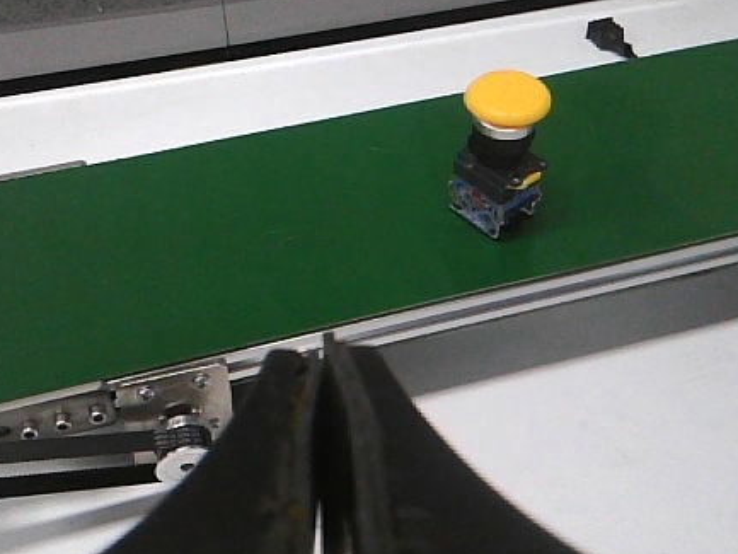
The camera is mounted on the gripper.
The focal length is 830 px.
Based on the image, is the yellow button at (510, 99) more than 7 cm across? No.
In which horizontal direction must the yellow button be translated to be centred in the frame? left
